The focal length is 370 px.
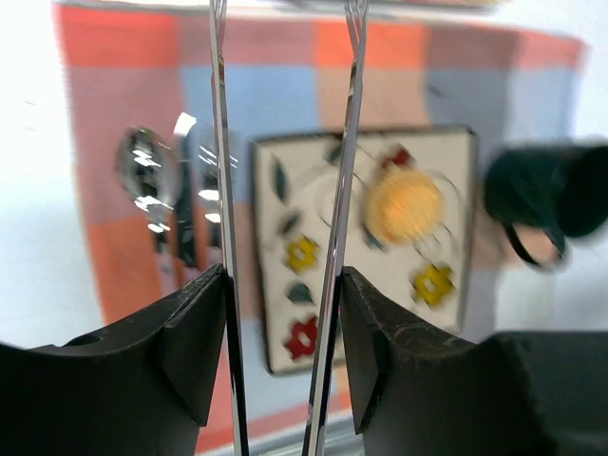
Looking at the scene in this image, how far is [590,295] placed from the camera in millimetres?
479

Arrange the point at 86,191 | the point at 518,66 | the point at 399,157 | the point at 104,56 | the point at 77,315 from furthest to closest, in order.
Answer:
the point at 518,66
the point at 399,157
the point at 77,315
the point at 86,191
the point at 104,56

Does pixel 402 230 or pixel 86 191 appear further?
pixel 402 230

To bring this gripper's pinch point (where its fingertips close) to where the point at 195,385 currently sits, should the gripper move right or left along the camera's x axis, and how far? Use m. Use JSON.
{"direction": "left", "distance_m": 0.023}

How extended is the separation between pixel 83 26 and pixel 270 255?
0.202 meters

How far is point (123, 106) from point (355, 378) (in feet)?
0.791

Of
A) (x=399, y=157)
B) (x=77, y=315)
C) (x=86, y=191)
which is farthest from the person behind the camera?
(x=399, y=157)

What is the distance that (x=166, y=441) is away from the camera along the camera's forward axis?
0.269 ft

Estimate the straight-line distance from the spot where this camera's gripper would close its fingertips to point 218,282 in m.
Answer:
0.030

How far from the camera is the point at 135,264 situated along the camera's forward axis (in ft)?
0.943

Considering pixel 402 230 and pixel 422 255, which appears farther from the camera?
pixel 422 255

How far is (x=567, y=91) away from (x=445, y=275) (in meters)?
0.229

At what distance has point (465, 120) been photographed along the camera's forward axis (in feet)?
1.153

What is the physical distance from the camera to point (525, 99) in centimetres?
36.7

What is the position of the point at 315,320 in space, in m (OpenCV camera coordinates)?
(0.018, 0.082, 0.346)

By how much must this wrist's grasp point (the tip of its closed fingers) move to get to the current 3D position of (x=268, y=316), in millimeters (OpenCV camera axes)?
(-19, 57, 172)

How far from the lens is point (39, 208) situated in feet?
0.866

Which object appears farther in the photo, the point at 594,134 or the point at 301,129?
the point at 594,134

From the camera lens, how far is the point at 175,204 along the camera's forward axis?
0.284m

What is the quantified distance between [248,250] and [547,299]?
14.77 inches

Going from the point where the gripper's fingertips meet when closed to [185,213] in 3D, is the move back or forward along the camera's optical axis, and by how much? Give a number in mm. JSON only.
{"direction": "forward", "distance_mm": 140}

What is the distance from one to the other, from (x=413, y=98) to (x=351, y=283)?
0.862ft

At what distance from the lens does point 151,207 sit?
0.278m

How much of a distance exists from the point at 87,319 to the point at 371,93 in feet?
0.972

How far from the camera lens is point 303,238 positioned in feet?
1.051

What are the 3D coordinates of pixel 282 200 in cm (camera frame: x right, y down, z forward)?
(-1.2, -2.5, 30.5)

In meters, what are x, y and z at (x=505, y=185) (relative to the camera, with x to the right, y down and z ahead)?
(0.199, -0.044, 0.353)
